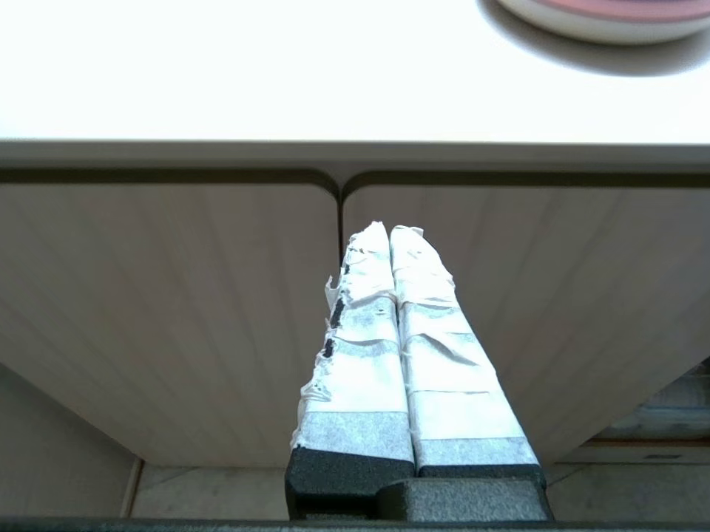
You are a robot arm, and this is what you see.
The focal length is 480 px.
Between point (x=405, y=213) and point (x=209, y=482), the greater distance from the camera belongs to point (x=209, y=482).
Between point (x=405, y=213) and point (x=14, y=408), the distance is 661 mm.
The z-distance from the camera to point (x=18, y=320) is 485 mm.
